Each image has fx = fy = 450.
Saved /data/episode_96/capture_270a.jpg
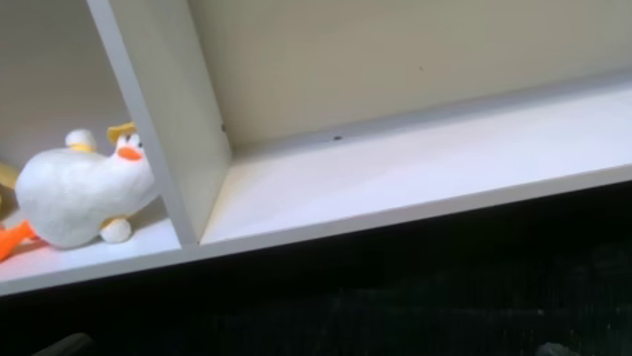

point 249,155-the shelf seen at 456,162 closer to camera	the shelf seen at 456,162
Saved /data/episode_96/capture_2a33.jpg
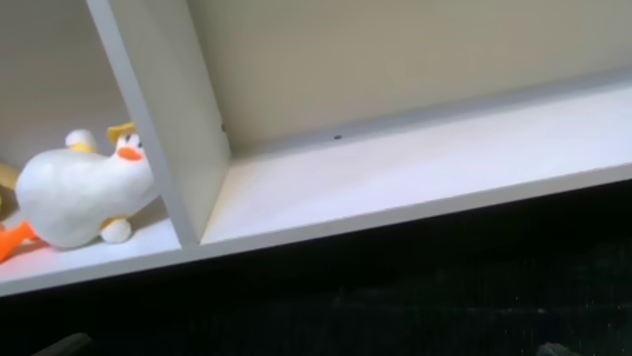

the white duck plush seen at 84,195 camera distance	33.3 cm
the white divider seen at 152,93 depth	29.0 cm
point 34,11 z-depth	41.8 cm
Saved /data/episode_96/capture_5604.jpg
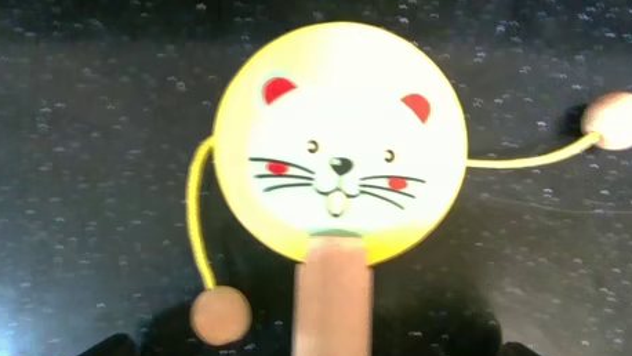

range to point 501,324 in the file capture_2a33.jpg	30.9 cm
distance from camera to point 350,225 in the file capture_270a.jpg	31.2 cm
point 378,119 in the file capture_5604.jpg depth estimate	8.9 cm
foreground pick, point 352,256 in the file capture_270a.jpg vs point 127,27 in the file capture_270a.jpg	point 127,27 in the file capture_270a.jpg
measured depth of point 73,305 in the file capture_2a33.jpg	44.3 cm
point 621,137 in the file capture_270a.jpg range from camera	34.0 cm
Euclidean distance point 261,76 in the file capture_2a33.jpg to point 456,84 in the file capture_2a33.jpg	20.0 cm
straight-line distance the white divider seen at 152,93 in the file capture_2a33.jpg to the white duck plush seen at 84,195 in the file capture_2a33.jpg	10.4 cm
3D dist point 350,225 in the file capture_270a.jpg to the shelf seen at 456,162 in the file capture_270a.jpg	10.8 cm
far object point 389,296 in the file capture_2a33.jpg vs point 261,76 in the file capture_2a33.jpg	point 261,76 in the file capture_2a33.jpg
